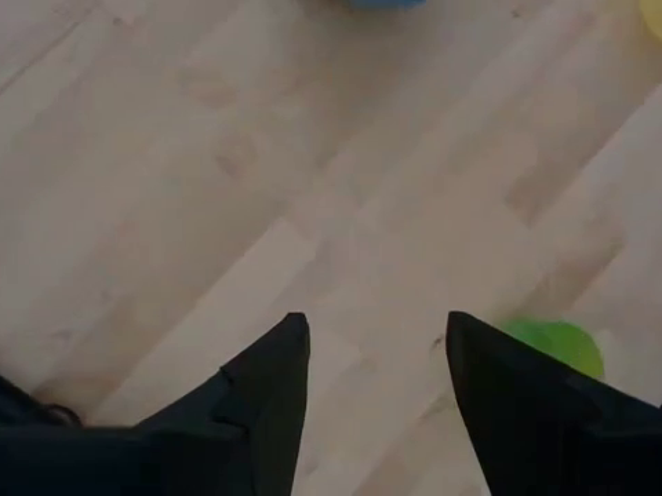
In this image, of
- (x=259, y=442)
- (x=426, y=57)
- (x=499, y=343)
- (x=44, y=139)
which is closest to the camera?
(x=259, y=442)

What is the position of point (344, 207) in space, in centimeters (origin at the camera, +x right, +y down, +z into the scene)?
(1.1, -3.3, 36.9)

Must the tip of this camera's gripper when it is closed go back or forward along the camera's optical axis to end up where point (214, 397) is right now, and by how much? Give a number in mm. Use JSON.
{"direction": "back", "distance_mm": 45}

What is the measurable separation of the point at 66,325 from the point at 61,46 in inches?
7.96

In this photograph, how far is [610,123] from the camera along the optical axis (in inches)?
16.25

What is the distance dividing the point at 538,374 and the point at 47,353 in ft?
1.201

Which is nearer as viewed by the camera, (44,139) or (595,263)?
(44,139)

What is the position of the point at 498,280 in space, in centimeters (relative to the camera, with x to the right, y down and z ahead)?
(15.4, 3.0, 40.5)

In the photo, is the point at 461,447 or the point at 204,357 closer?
the point at 204,357

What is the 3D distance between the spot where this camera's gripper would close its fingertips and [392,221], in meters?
0.276

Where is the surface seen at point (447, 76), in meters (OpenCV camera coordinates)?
(0.099, -0.145, 0.376)

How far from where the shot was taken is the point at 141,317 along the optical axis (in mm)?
347

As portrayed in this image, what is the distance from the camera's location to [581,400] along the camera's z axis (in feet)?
0.205

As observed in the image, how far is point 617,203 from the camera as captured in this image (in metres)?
0.423

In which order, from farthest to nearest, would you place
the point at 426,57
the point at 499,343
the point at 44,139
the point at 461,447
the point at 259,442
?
the point at 461,447 > the point at 426,57 > the point at 44,139 > the point at 499,343 > the point at 259,442

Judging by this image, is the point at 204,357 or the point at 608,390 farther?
the point at 204,357

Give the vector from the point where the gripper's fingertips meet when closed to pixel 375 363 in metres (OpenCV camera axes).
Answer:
(0.027, 0.081, 0.280)

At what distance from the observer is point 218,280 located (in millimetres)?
356

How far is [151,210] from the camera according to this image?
1.116 feet

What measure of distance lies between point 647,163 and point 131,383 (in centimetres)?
50.7

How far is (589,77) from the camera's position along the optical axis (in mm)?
403

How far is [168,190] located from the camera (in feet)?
1.121

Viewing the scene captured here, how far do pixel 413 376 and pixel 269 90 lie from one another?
27.2 centimetres

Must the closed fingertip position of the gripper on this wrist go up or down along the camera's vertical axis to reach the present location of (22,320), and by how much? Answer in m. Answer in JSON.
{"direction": "down", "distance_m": 0.033}

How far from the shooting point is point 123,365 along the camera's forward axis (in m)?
0.348

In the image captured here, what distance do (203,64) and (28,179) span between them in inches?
5.94

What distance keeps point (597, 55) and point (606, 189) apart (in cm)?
12.3
